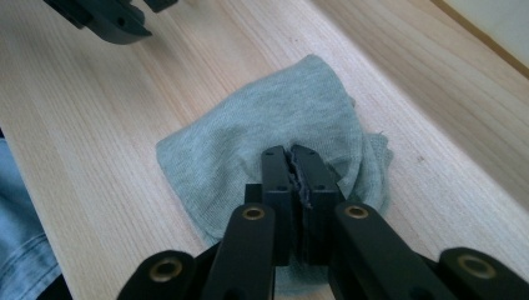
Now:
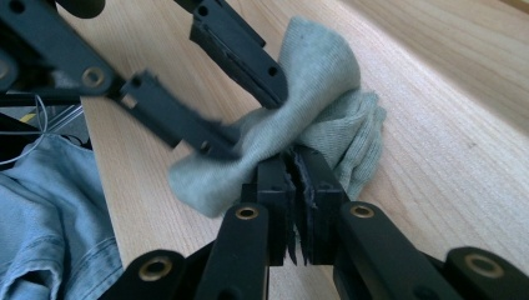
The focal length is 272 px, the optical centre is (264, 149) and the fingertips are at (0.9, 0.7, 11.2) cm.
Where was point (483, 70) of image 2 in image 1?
[432, 86]
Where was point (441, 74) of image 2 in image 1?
[397, 87]
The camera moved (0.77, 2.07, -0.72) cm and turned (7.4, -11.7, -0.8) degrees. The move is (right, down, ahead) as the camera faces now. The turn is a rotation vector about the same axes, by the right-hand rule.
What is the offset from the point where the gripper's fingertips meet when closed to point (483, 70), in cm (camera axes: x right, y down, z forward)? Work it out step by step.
Match in image 1: (432, 86)
Lens distortion: small
With the camera's turn undone = (432, 86) rotated by (-7.4, 11.7, 0.8) degrees = (517, 118)
Shift in y = 118 - 70 = 48 px
Pixels from centre = 118 - 149 = -31 px
Depth = (focal length · move down - pixels from centre · move ahead) / shift = (272 · 2.07 - (-31) · (-0.72)) / 48 = (563.04 - 22.32) / 48 = 540.72 / 48 = 11.3 cm
Right of the camera = (x - centre x) · depth / focal length = (483 - 264) · 11.3 / 272 = 9.1 cm
Down from the camera = (y - centre y) · depth / focal length = (70 - 149) · 11.3 / 272 = -3.3 cm
Offset = (right, down, depth) - fingertips = (9.1, -3.3, 11.3) - (0.9, 0.7, 11.2) = (8.2, -4.0, 0.1) cm
If I closed now, would that point be between the fingertips? no
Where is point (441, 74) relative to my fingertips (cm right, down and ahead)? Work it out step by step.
Match in image 1: (397, 87)
Lens distortion: small
With the camera's turn undone = (397, 87) rotated by (-7.4, 11.7, 0.8) degrees = (471, 120)
Shift in y = 120 - 74 = 46 px
Pixels from centre = 120 - 149 = -29 px
Depth = (focal length · move down - pixels from centre · move ahead) / shift = (272 · 2.07 - (-29) · (-0.72)) / 46 = (563.04 - 20.88) / 46 = 542.16 / 46 = 11.8 cm
Right of the camera = (x - centre x) · depth / focal length = (441 - 264) · 11.8 / 272 = 7.7 cm
Down from the camera = (y - centre y) · depth / focal length = (74 - 149) · 11.8 / 272 = -3.3 cm
Offset = (right, down, depth) - fingertips = (7.7, -3.3, 11.8) - (0.9, 0.7, 11.2) = (6.8, -4.0, 0.6) cm
If I closed now, would that point be between the fingertips? no
